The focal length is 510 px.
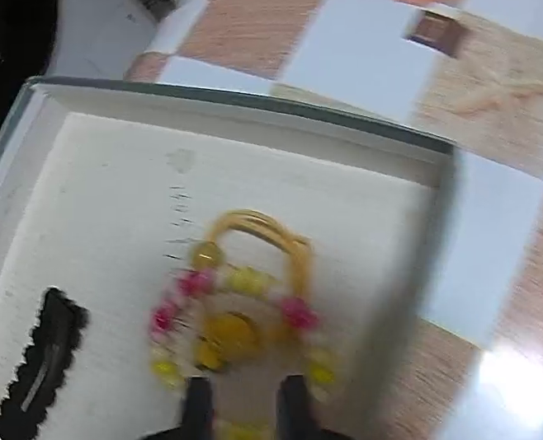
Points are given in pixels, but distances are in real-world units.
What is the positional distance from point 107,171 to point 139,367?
0.10 metres

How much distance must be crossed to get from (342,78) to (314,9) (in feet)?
0.15

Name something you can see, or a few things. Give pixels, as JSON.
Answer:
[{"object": "bead bracelet", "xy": [230, 330]}]

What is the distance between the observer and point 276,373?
17.9cm

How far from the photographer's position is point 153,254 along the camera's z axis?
21.4cm

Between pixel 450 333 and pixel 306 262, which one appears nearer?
pixel 450 333

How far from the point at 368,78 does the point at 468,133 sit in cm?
5.0

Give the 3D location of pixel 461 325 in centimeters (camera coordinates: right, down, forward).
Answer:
(6.8, 3.6, 16.8)

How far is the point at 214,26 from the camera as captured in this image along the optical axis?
0.831 feet

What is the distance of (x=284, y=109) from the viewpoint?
183 mm

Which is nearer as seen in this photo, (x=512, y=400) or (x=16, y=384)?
(x=512, y=400)

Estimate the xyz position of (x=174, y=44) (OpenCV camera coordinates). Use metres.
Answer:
(-0.051, -0.095, 0.259)

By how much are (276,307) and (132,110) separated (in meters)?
0.12

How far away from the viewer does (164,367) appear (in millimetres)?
189

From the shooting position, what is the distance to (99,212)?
0.768 ft

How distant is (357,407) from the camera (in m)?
0.17

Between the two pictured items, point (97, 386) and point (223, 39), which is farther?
point (223, 39)

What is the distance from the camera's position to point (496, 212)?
6.96 inches
